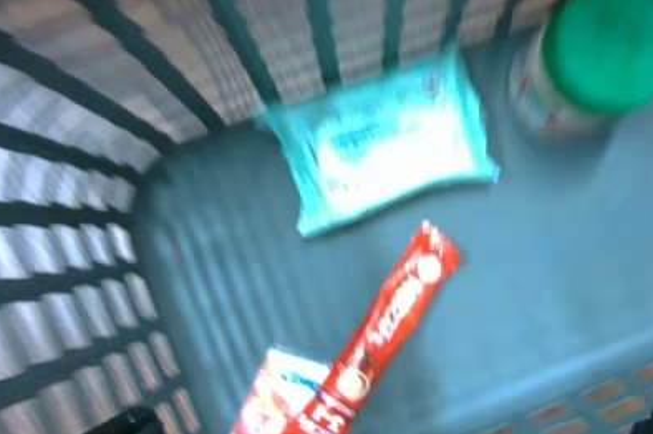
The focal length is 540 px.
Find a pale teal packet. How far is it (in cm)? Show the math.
Pixel: (382, 141)
Opposite edges: (291, 173), (483, 113)
Apparent span = √((483 - 291)² + (173 - 113)²) = 201 px
Physical span ≈ 11.7 cm
Distance = focal length × physical span / apparent span = 540 × 11.7 / 201 = 31.4 cm
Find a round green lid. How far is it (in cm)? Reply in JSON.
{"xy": [614, 42], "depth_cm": 26.4}
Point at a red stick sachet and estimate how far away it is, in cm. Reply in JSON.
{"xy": [319, 426], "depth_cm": 30.7}
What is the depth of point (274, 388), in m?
0.308
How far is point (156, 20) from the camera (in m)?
0.197
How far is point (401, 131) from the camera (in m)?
0.308
